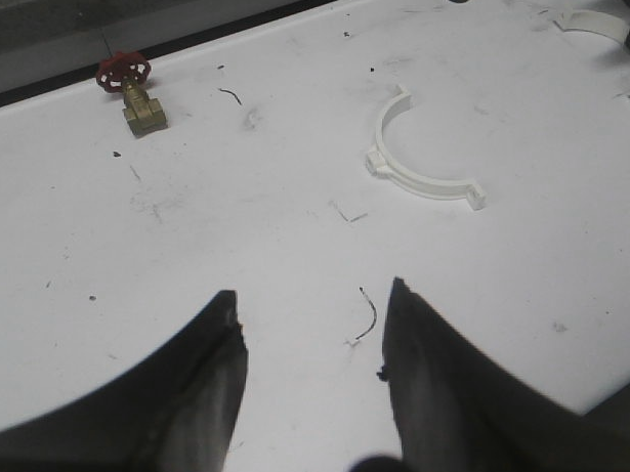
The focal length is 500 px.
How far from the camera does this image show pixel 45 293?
0.390m

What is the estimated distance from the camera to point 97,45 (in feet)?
1.639

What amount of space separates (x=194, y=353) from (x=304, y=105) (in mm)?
435

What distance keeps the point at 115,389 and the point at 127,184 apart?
397 mm

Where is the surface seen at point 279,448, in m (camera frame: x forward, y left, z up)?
(0.333, 0.023, -0.137)

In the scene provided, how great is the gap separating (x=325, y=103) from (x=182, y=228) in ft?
0.628

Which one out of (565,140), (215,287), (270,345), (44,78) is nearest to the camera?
(270,345)

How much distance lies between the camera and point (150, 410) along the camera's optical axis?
71mm

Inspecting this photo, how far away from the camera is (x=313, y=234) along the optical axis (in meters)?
0.418

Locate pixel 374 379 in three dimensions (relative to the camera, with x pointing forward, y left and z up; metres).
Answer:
(0.356, -0.041, -0.100)

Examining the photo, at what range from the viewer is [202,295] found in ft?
1.278

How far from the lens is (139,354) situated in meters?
0.365

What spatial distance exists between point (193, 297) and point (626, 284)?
0.336 metres

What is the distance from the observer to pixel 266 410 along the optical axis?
345 millimetres

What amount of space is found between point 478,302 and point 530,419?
0.331 m

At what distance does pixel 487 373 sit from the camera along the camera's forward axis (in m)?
0.085

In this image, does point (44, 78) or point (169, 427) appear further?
point (44, 78)

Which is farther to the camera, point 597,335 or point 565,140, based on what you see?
point 565,140

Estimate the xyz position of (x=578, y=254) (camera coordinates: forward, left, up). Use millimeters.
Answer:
(409, -213, -15)

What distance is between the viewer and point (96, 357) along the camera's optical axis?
36.4cm

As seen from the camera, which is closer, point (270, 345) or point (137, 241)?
point (270, 345)

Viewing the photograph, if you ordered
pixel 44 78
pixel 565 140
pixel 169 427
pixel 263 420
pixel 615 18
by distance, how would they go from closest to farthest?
1. pixel 169 427
2. pixel 263 420
3. pixel 565 140
4. pixel 44 78
5. pixel 615 18

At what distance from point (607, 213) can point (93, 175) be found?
1.474ft
